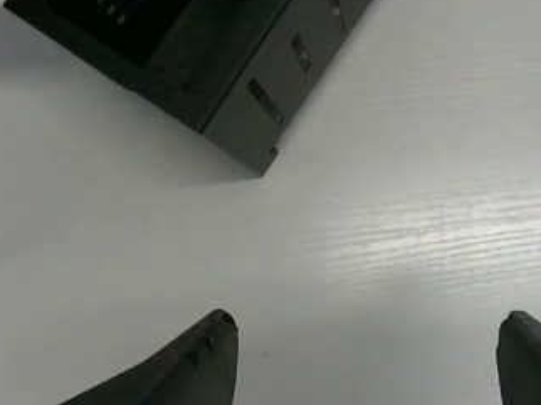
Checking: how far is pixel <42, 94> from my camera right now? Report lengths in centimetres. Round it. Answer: roughly 44 centimetres
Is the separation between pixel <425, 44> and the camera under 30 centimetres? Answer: nope
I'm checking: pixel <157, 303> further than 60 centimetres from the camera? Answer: nope
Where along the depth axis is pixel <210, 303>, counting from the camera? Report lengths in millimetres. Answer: roughly 409 millimetres
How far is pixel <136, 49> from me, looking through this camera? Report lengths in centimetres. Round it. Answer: roughly 39 centimetres
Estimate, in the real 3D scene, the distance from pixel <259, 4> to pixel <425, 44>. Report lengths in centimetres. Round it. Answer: roughly 15 centimetres
